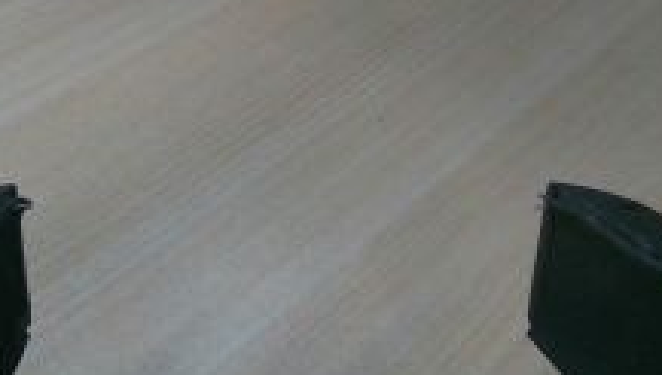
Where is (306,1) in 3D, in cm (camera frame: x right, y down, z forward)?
(-0.8, -5.5, 19.7)

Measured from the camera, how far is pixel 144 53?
6.83 inches

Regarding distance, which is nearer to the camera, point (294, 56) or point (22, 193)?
point (22, 193)

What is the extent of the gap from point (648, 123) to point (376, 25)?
76 mm

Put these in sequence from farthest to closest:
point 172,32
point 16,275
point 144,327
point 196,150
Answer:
point 172,32, point 196,150, point 144,327, point 16,275

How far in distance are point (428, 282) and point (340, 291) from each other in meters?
0.019

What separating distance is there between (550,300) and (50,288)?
9.3 cm

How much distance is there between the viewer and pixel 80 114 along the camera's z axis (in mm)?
158

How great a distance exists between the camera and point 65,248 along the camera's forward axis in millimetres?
135

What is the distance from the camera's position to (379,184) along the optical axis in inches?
6.29

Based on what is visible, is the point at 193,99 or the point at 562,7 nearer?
the point at 193,99

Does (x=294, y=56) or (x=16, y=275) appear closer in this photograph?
(x=16, y=275)

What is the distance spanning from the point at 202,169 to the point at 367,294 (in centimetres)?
4.7

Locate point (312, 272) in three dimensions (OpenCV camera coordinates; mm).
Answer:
(-4, 18, 142)

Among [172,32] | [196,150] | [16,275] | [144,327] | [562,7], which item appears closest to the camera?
[16,275]

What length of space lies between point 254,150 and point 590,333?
90mm

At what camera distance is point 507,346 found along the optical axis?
14.0cm

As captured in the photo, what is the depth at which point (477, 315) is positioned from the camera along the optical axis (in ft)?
0.469

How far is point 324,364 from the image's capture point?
0.429 feet

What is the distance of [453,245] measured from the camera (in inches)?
6.02

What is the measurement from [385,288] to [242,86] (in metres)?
0.065

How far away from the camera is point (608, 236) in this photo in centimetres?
8.6

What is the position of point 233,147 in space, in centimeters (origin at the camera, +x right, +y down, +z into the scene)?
(-2.4, -1.0, 15.9)
